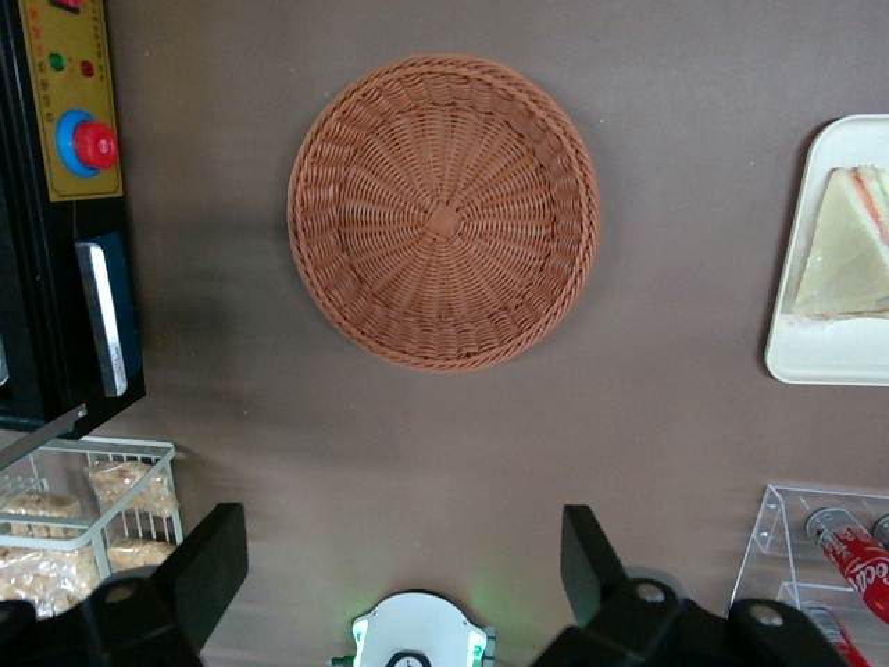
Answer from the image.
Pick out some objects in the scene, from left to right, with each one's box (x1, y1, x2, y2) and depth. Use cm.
- plastic-wrapped bread: [0, 491, 81, 539], 61.6 cm
- plastic-wrapped bread: [0, 546, 100, 618], 59.0 cm
- white wire basket: [0, 436, 183, 617], 71.2 cm
- black toaster oven: [0, 0, 144, 435], 49.6 cm
- plastic-wrapped bread: [86, 460, 178, 517], 67.0 cm
- plastic-wrapped bread: [107, 538, 175, 573], 70.6 cm
- round wicker basket: [288, 54, 599, 371], 53.9 cm
- clear acrylic bin: [732, 485, 889, 667], 66.3 cm
- white rectangular tray: [765, 115, 889, 385], 56.5 cm
- red soda can: [806, 509, 889, 624], 56.5 cm

